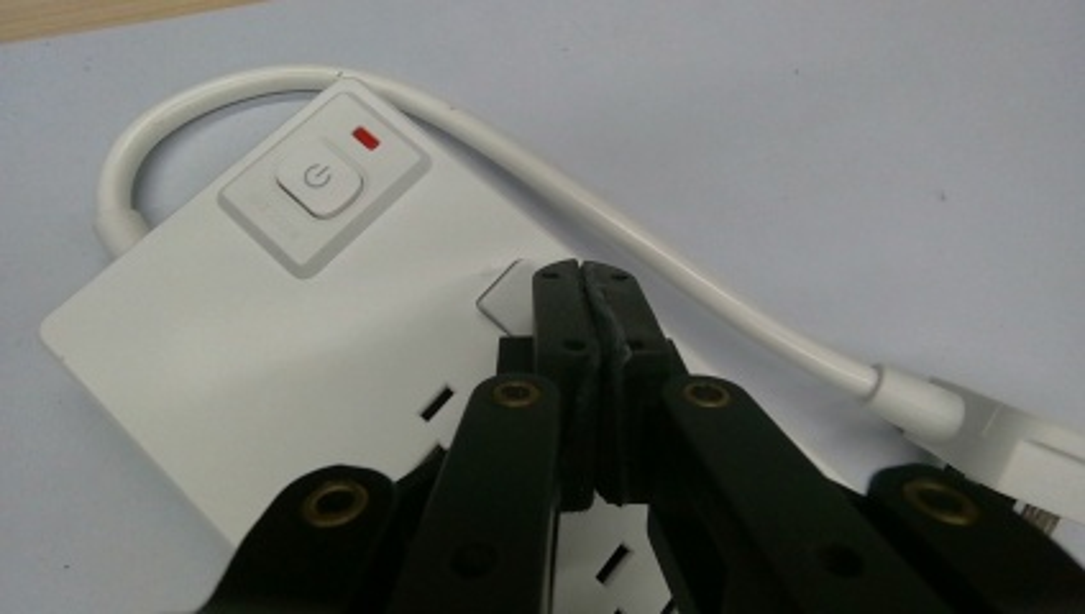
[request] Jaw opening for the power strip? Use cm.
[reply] 8.4 centimeters.
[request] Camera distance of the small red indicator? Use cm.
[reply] 12.2 centimeters.
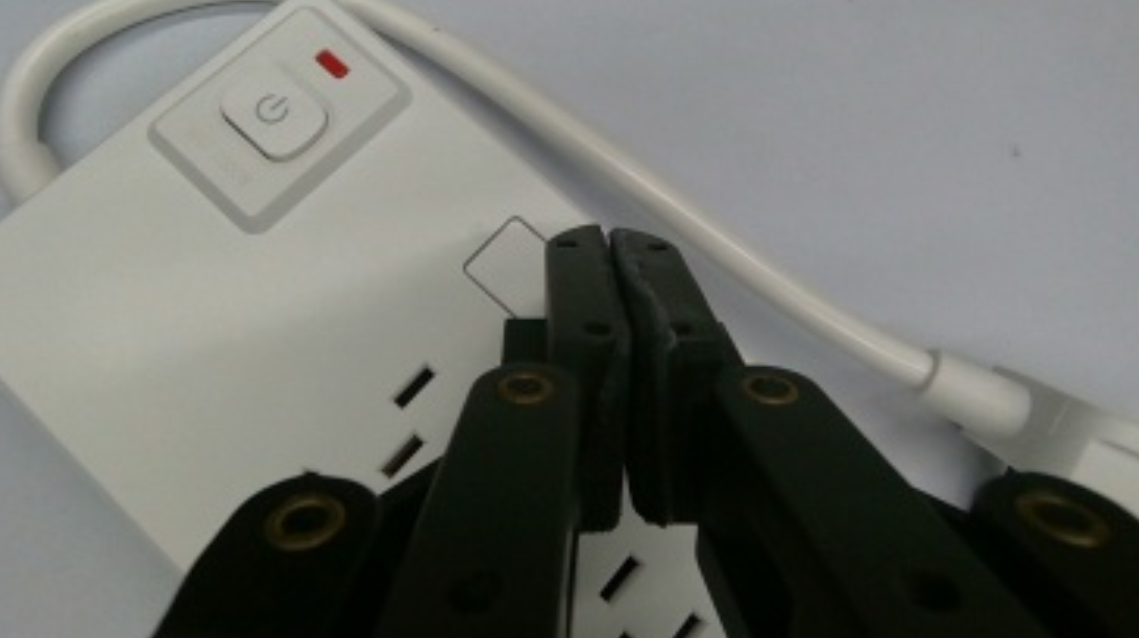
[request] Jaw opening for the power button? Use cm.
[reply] 1.2 centimeters.
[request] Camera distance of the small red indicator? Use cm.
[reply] 12.3 centimeters.
